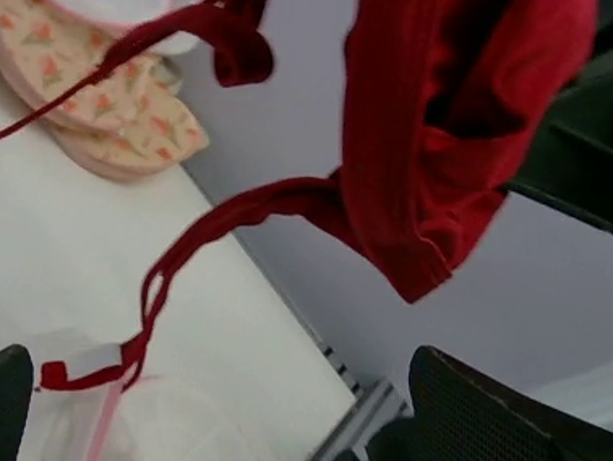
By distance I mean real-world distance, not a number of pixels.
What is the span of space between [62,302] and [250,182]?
0.432 metres

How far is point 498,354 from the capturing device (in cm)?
82.3

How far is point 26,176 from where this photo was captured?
579 millimetres

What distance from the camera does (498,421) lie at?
0.108 m

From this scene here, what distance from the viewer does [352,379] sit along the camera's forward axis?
33.50 inches

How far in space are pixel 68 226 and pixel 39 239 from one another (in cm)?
4.5

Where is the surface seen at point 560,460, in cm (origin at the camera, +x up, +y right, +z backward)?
(-3.1, 3.5, -8.9)

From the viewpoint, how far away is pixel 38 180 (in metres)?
0.588

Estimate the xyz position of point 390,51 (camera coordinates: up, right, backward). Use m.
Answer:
(0.036, 0.016, -0.135)

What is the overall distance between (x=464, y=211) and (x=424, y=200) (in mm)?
25

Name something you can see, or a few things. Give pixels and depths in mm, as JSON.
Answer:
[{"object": "bra", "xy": [459, 88], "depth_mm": 147}]

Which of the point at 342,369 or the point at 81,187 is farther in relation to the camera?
the point at 342,369

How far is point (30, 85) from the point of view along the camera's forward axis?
0.611 meters

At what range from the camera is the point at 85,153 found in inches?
25.71

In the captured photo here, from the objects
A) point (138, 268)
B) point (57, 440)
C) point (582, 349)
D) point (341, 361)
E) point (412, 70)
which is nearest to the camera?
point (412, 70)

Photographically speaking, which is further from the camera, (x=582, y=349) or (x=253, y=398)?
(x=582, y=349)

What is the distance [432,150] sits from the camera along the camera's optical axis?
151 mm
